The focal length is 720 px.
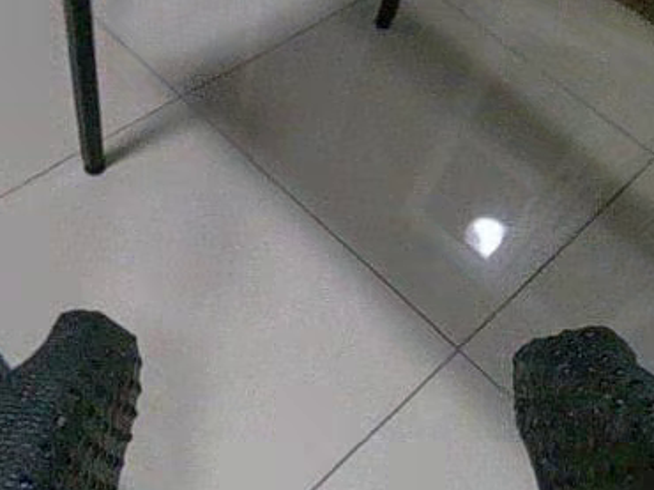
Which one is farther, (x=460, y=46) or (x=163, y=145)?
(x=460, y=46)

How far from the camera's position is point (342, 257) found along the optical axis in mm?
933

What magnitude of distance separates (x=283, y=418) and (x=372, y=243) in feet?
0.889

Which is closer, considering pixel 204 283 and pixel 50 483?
pixel 50 483

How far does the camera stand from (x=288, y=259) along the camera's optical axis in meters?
0.916

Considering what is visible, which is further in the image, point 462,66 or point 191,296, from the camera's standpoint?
point 462,66

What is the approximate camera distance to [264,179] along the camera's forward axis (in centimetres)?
97.4

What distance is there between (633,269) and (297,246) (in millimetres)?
464

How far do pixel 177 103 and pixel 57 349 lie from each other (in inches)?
38.22

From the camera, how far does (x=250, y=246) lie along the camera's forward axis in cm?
91.4

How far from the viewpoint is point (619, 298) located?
3.219ft

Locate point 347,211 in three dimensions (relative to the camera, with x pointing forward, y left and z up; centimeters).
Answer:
(97.3, -2.6, 4.4)

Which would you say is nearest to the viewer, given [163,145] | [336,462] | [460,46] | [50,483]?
[50,483]

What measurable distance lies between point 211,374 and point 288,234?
219 mm

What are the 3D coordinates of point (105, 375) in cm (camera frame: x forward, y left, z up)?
(8.3, 2.7, -1.6)

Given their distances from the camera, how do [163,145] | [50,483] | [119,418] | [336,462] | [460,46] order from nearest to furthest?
[50,483] < [119,418] < [336,462] < [163,145] < [460,46]

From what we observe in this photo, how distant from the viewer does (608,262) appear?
3.311ft

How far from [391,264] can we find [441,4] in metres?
0.525

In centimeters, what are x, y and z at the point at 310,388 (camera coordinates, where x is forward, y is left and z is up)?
(82.9, 2.0, -16.7)

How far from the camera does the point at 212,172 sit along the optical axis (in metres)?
0.964

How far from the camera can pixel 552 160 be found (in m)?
1.088

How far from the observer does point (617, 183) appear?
1.088 meters
